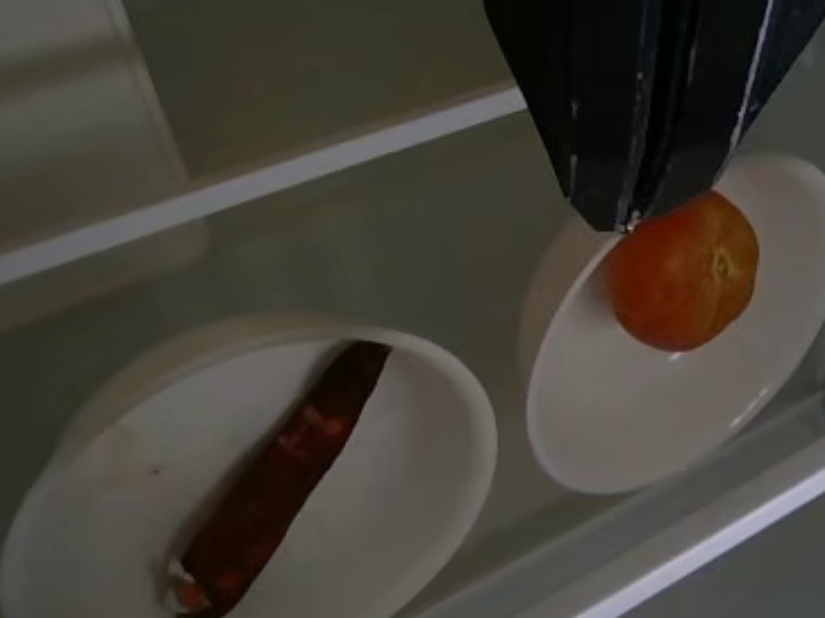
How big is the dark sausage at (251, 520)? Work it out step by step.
Real span ≈ 12.1 cm
Endpoints: (178, 616), (386, 346)
Apparent span = √((386 − 178)² + (616 − 346)²) = 341 px
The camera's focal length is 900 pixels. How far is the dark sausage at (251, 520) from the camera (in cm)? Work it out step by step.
Distance = focal length × real span ÷ apparent span = 900 × 12.1 ÷ 341 = 31.9 cm
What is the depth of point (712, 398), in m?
0.377
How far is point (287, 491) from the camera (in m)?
0.310
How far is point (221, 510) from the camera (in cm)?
31.1
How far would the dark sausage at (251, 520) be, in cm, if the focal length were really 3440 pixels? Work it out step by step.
Distance = focal length × real span ÷ apparent span = 3440 × 12.1 ÷ 341 = 122.1 cm
